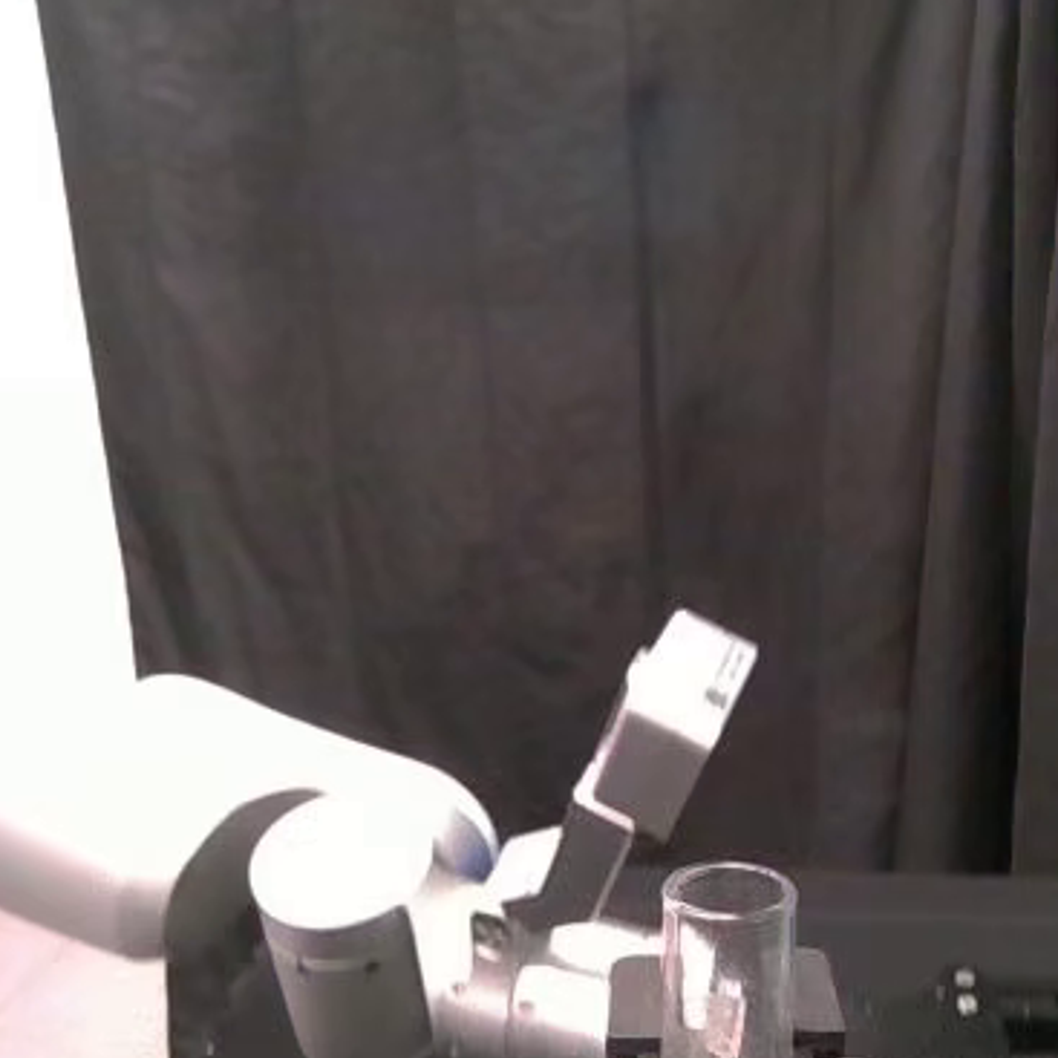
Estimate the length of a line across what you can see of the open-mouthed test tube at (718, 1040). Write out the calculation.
Real span ≈ 1.7 cm
Opposite edges: (661, 1040), (791, 1040)
Apparent span = 791 - 661 = 130 px
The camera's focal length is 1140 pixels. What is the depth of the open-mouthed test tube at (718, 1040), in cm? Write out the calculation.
Depth = focal length · real span / apparent span = 1140 · 1.7 / 130 = 14.9 cm
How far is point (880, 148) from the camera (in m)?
1.072
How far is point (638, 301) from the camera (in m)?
1.162
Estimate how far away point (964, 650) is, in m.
0.988
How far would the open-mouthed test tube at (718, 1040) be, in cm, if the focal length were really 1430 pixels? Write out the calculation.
Depth = focal length · real span / apparent span = 1430 · 1.7 / 130 = 18.7 cm
